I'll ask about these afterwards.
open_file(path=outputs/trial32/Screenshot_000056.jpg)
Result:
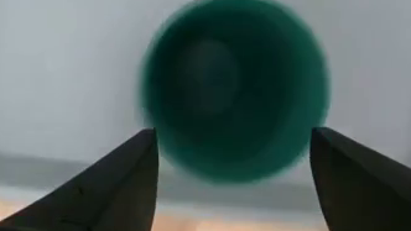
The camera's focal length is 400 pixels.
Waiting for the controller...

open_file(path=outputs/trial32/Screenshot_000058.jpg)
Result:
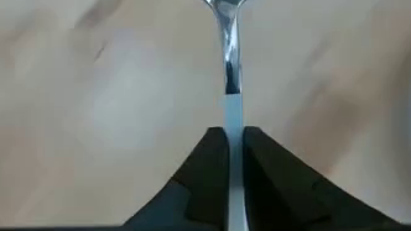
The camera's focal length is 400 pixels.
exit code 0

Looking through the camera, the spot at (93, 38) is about 17.3 cm away.
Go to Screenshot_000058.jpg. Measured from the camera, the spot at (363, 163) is 18.5 cm away.
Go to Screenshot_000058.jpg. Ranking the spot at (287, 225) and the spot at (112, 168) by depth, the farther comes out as the spot at (112, 168).
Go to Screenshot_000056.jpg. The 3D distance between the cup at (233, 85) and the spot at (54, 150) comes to 12.0 cm.
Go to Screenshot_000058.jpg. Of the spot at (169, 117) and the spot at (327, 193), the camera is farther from the spot at (169, 117).
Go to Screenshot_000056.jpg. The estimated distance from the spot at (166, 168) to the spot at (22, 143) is 9.2 cm.
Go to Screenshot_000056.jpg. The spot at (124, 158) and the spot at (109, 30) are 17.8 cm apart.
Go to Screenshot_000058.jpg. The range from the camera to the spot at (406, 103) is 18.7 cm.
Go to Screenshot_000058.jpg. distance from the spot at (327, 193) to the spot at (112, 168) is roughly 12.0 cm
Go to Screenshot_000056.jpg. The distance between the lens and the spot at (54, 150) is 25.4 cm.
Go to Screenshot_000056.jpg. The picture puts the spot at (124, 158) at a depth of 8.7 cm.
